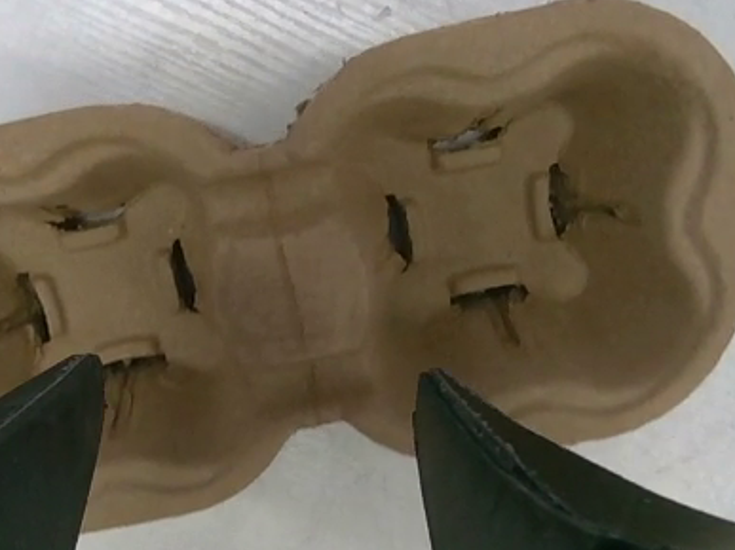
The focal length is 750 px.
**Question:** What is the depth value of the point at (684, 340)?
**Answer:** 7.6 in

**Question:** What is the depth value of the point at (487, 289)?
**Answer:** 9.0 in

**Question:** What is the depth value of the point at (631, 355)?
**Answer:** 8.1 in

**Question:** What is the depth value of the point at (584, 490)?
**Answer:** 3.4 in

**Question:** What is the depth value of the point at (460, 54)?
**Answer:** 6.6 in

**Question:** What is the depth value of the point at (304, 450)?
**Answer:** 10.1 in

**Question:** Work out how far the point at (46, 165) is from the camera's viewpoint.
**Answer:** 6.5 in

